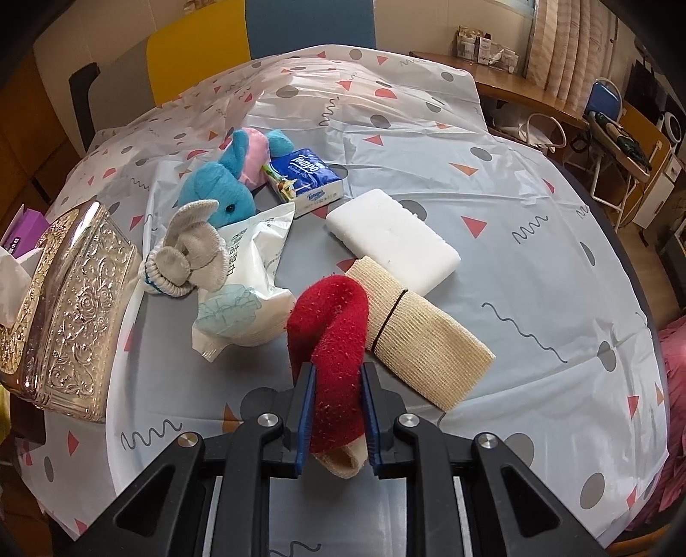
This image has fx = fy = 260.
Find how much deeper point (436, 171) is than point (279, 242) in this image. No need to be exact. 7 cm
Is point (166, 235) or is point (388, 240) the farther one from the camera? Point (388, 240)
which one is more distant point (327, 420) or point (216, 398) Point (216, 398)
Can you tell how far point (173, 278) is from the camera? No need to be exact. 17 cm
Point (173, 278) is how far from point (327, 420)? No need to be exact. 15 cm
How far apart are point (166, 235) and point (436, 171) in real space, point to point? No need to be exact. 27 cm
